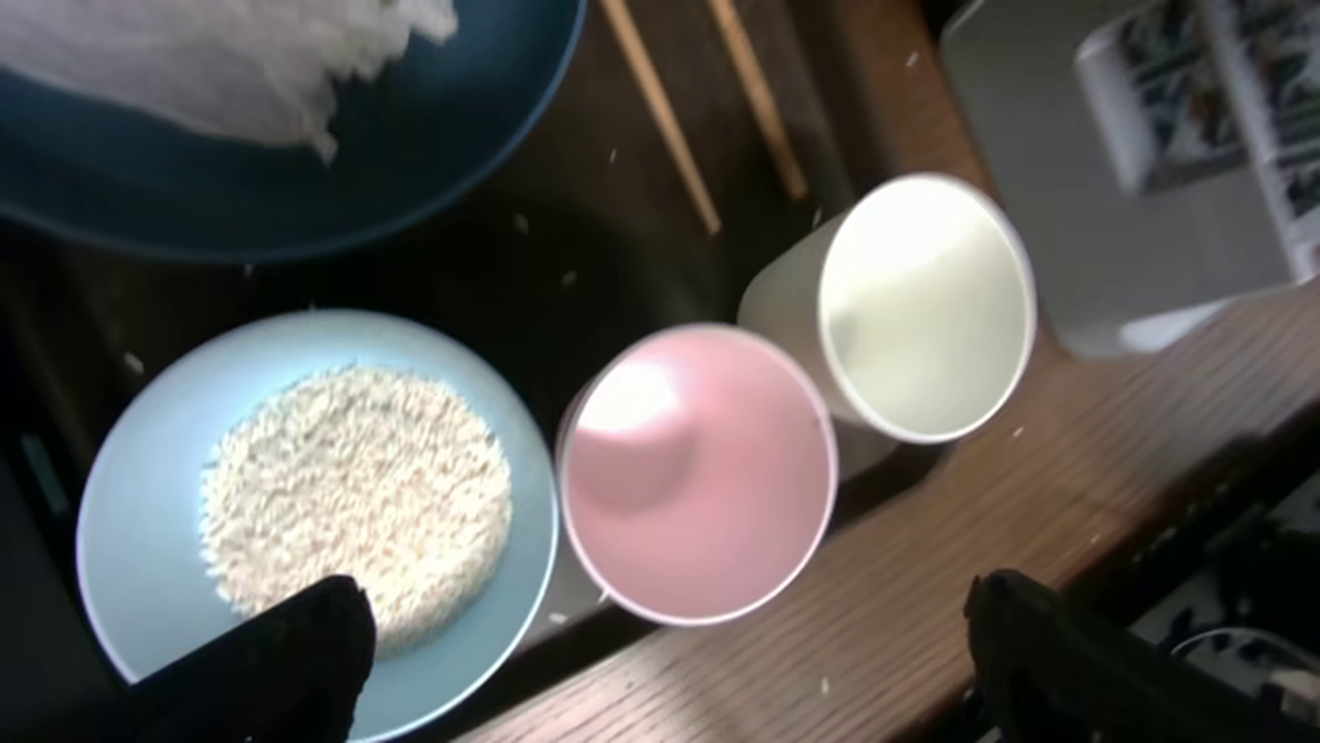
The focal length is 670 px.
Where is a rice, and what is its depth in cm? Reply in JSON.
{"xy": [355, 486], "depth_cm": 21.3}
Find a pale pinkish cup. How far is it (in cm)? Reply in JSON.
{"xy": [727, 508], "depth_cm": 20.3}
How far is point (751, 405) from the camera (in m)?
0.20
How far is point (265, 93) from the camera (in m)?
0.21
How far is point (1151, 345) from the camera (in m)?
0.30
